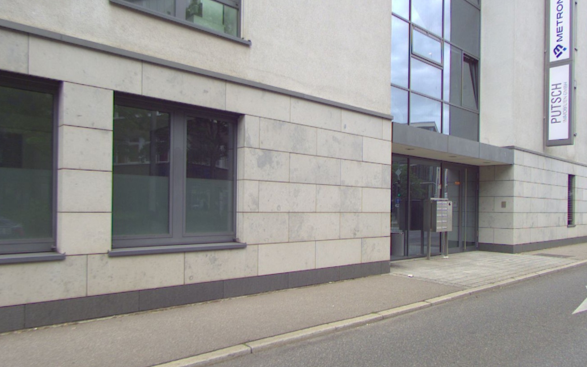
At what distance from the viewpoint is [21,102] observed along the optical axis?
24.0 feet

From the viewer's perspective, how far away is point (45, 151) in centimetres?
524

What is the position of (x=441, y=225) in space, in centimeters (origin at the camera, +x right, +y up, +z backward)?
(398, -111, -1219)

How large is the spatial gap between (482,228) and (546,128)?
442 centimetres

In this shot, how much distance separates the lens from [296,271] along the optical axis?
7719mm

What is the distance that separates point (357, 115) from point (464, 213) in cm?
725

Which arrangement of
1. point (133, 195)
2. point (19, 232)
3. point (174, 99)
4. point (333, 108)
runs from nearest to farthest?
point (19, 232)
point (133, 195)
point (174, 99)
point (333, 108)

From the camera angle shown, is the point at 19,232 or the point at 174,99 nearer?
the point at 19,232

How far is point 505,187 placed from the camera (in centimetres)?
1471

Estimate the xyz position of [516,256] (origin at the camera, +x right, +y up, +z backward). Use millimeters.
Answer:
(6347, -2014, -12908)

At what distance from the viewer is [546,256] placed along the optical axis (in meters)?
13.0

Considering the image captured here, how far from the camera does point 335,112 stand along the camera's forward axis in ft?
28.1

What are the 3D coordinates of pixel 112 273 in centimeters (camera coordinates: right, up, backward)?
(-230, -110, -552)

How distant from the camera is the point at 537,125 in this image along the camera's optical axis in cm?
1587

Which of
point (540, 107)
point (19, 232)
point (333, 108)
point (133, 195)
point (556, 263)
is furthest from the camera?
point (540, 107)

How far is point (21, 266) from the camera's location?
481cm

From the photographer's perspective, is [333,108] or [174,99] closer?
[174,99]

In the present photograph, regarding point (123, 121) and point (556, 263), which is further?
point (556, 263)

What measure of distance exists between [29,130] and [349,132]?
560 cm

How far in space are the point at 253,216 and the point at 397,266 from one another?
4.63 meters

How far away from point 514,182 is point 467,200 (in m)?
1.63

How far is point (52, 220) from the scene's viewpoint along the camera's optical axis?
5246mm

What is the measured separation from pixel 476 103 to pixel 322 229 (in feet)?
34.2
